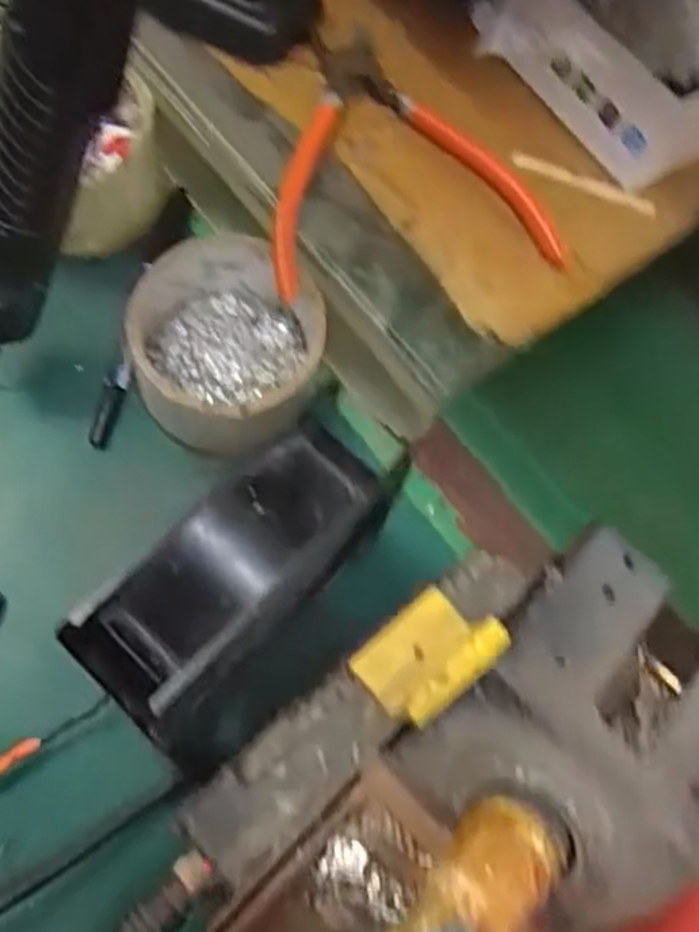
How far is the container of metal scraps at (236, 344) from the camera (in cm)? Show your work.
Opposite edges: (223, 231), (223, 455)
Real span parallel to the image plane ~ 9.8 cm
Span in pixels = 455 - 231 = 224 px
Focal length ~ 910 px
Distance from the camera = focal length * real span / span in pixels = 910 * 9.8 / 224 = 39.8 cm
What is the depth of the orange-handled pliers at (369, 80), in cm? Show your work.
Opposite edges: (270, 246), (562, 246)
Real span parallel to the image plane ~ 12.9 cm
Span in pixels = 562 - 270 = 292 px
Distance from the camera = focal length * real span / span in pixels = 910 * 12.9 / 292 = 40.2 cm
